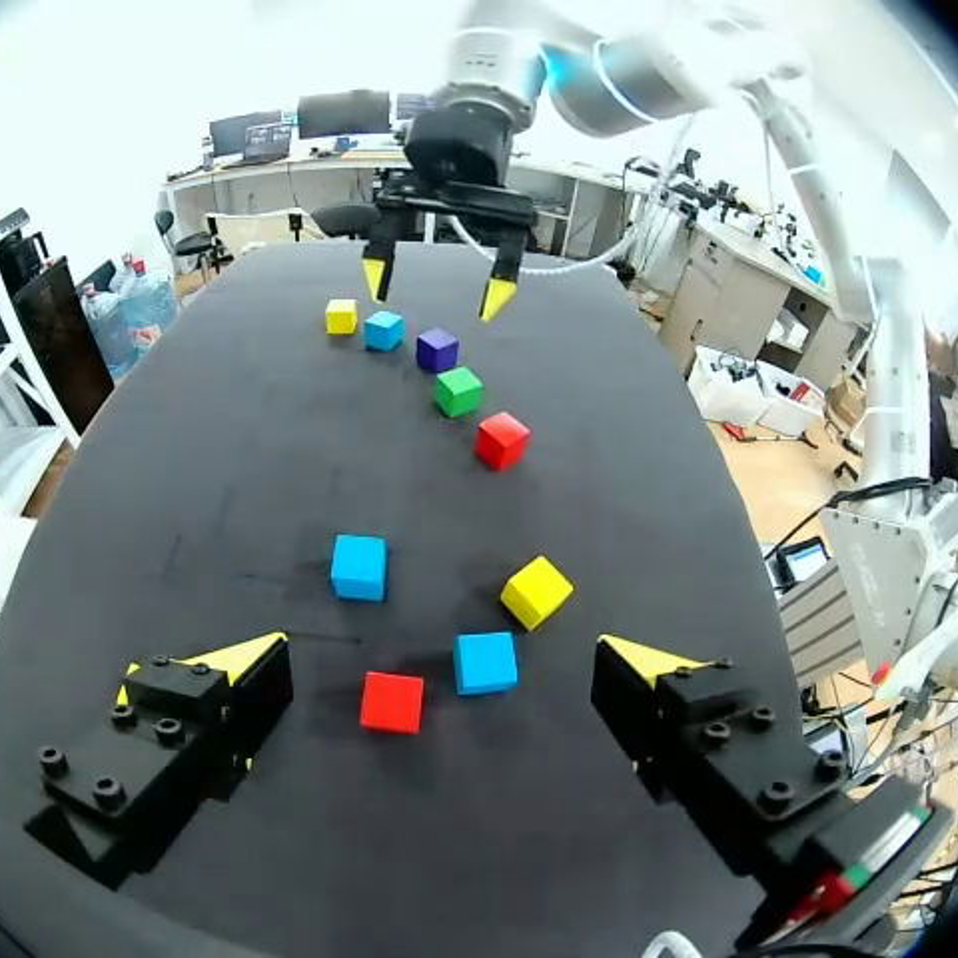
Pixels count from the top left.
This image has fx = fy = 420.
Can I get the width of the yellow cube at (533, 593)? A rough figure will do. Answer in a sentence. The real-world width of the yellow cube at (533, 593) is close to 4 centimeters.
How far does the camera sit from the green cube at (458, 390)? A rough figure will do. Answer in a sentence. The camera sees the green cube at (458, 390) at a depth of 36 centimeters.
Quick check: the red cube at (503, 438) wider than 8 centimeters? no
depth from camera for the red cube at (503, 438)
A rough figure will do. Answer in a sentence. The depth of the red cube at (503, 438) is 32 centimeters.
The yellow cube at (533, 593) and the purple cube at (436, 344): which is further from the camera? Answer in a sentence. Given the yellow cube at (533, 593) and the purple cube at (436, 344), the farther one from the lens is the purple cube.
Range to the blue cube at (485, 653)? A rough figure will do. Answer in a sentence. The distance between the lens and the blue cube at (485, 653) is 22 centimeters.
